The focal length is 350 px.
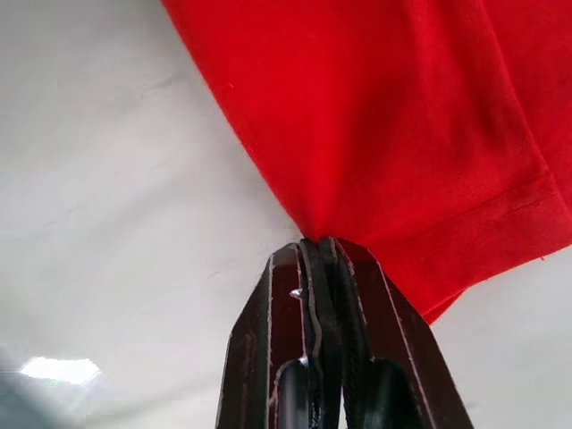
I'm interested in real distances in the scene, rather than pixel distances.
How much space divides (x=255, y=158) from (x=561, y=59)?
3.13 inches

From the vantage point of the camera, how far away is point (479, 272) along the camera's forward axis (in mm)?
100

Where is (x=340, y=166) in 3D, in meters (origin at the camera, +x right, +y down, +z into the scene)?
(0.014, -0.012, 0.092)

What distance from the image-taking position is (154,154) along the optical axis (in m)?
0.101

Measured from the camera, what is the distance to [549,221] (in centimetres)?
9.5

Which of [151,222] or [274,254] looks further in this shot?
[151,222]

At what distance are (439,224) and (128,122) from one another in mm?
92

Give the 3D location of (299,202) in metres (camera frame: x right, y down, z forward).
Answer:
(0.004, -0.003, 0.094)

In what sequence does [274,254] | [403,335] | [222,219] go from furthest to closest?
1. [222,219]
2. [274,254]
3. [403,335]

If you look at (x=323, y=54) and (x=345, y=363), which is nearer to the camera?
(x=345, y=363)

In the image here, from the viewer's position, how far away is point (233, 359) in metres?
0.061

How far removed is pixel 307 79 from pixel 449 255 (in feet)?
0.205

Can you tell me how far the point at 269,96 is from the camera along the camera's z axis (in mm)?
88

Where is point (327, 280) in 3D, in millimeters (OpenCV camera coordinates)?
(9, 15, 79)

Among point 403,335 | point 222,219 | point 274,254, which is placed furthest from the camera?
point 222,219

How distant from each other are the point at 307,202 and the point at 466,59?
2.08 inches

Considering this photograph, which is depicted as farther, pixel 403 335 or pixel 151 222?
pixel 151 222

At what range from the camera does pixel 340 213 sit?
0.311 feet

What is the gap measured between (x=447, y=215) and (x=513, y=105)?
0.032 metres

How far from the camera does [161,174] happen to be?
10.3 centimetres

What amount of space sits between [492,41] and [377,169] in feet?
0.131

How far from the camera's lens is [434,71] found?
0.085 m

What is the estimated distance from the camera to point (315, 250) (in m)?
0.083
